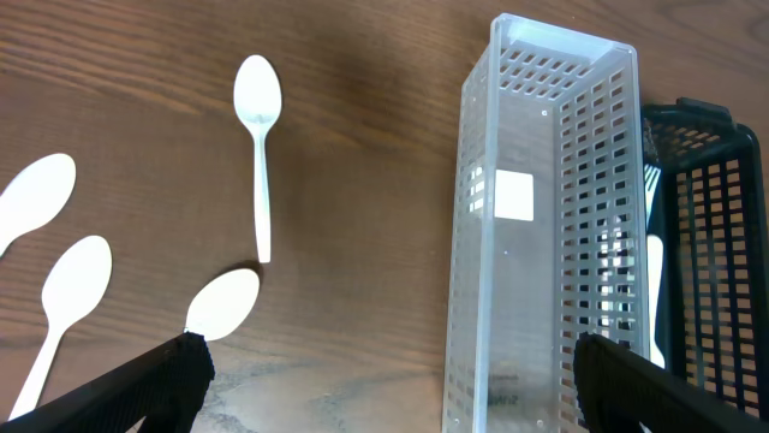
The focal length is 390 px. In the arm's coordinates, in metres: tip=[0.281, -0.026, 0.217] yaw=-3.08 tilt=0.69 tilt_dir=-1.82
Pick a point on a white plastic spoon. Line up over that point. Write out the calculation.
White plastic spoon: at (36, 194)
Going straight down, the gripper lands at: (316, 311)
Offset right in the image ≈ -0.204 m
Offset up in the image ≈ 0.084 m
Image right, in the arm's axes = (cos(yaw), sin(yaw)) = (cos(-3.08), sin(-3.08)) = (-0.998, -0.062)
Image up, in the arm's axes = (-sin(yaw), cos(yaw)) = (0.062, -0.998)
Move = offset right · image right + offset up · image up = -0.204 · (-0.998, -0.062) + 0.084 · (0.062, -0.998) = (0.209, -0.071) m
Goal = tip + move = (0.281, -0.026) + (0.209, -0.071) = (0.490, -0.097) m
Distance to move = √(0.209² + (-0.071)²) = 0.221 m
Lined up already (within 0.02 m)? 0.221 ≥ 0.02, so no
